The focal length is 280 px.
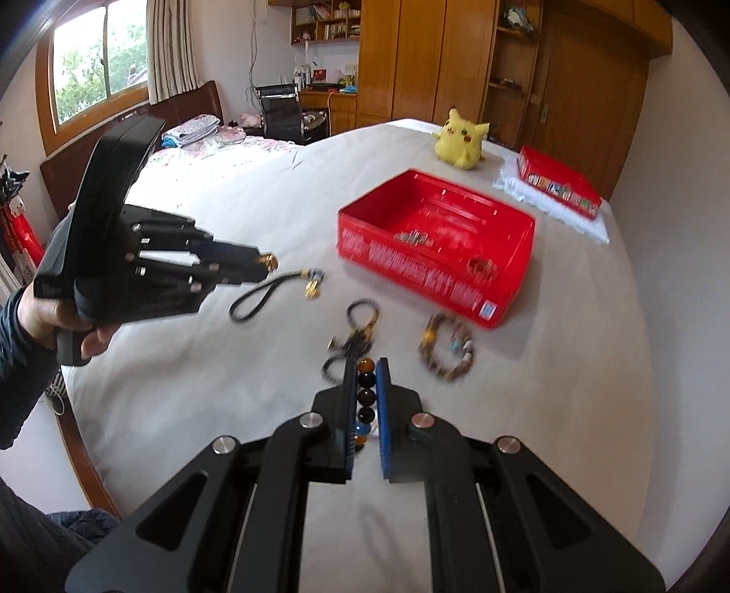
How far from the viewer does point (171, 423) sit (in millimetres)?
214

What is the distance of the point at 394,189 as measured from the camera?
0.454m

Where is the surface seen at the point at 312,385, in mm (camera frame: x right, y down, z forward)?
(-53, 86, 263)

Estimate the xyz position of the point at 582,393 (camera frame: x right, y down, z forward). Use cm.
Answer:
(27.1, 11.8, 25.7)

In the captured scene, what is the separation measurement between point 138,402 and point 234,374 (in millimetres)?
131

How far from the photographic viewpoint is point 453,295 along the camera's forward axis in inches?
12.52

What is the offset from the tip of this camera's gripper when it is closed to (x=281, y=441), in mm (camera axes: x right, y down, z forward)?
(-23, 0, -67)

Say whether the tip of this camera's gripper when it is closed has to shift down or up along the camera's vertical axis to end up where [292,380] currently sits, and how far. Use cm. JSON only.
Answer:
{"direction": "down", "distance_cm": 4.5}

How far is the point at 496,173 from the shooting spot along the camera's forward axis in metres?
0.689

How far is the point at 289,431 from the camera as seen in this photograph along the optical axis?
6.6 centimetres

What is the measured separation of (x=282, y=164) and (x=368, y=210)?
0.365 meters

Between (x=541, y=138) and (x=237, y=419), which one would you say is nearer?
(x=237, y=419)

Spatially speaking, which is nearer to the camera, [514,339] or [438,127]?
[514,339]

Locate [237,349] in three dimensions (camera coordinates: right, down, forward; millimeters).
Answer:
(-142, 56, 283)

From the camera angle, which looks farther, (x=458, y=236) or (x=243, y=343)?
(x=458, y=236)

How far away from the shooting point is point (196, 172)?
1.396 m

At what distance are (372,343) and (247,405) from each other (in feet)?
0.485

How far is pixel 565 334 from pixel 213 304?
1.564 ft

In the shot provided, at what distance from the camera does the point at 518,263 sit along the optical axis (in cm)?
36.7

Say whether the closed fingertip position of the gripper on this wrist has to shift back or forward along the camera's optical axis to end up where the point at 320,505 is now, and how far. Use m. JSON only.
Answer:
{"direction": "forward", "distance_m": 0.056}

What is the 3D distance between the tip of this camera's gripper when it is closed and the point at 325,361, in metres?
0.162

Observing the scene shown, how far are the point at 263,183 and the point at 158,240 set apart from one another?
443 millimetres

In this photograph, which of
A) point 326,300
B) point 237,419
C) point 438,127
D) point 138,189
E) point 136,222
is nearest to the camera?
point 136,222

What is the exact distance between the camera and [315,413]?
0.074 m

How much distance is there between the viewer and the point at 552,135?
1.758m

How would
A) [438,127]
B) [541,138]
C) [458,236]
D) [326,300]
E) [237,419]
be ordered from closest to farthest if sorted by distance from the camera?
[237,419] < [326,300] < [458,236] < [438,127] < [541,138]

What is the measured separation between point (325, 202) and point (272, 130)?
227.8 cm
